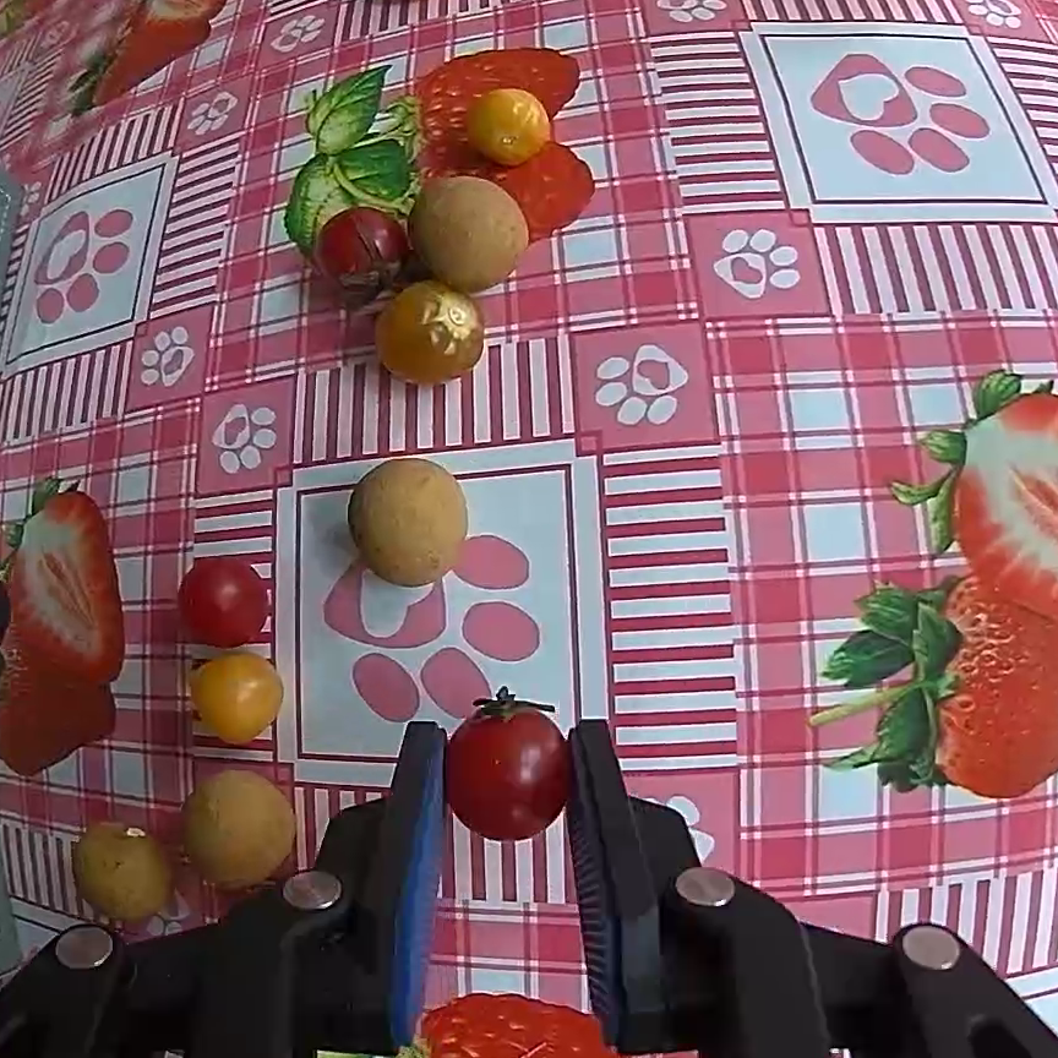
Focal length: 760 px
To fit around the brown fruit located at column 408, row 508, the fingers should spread 2.4cm.
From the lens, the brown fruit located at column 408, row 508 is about 14.4cm away.
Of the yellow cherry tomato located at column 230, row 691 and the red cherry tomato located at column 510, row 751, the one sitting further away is the yellow cherry tomato.
